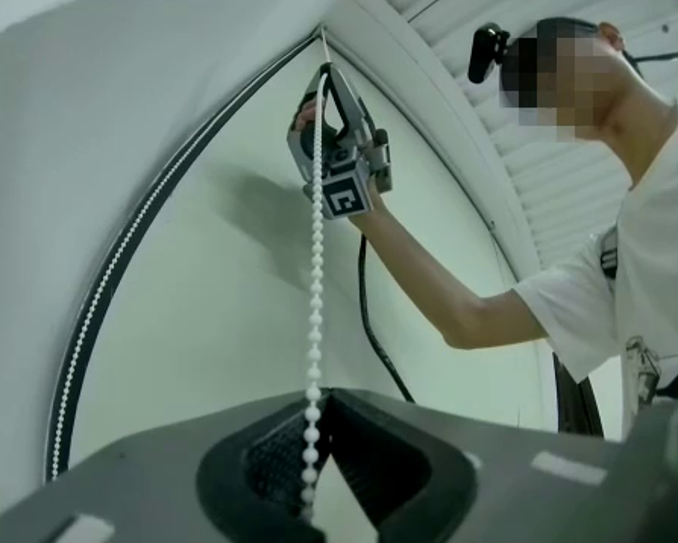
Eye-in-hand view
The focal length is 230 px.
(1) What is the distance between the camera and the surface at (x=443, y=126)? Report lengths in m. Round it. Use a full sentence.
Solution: Measured from the camera, the surface at (x=443, y=126) is 1.03m away.
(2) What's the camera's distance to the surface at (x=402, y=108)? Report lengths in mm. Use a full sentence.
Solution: Seen from the camera, the surface at (x=402, y=108) lies at a depth of 936mm.
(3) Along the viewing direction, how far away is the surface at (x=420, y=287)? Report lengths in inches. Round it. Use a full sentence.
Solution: Measured from the camera, the surface at (x=420, y=287) is 13in away.
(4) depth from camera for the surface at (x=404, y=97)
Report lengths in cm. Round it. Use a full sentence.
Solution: From the lens, the surface at (x=404, y=97) is about 90cm away.
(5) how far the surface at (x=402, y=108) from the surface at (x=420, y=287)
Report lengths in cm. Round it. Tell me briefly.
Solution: Straight-line distance, the surface at (x=402, y=108) to the surface at (x=420, y=287): 101cm.
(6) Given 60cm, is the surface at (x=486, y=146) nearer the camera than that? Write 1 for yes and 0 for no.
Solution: 0
